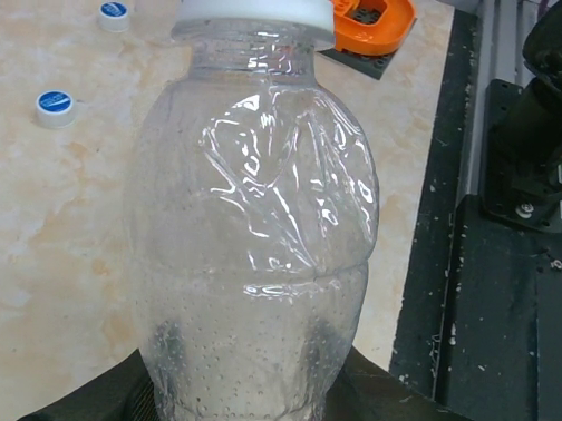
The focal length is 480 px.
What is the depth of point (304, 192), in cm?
8.4
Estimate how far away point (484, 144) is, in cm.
45.2
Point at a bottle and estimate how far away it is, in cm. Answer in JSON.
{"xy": [252, 186], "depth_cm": 8.2}
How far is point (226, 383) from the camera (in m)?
0.088
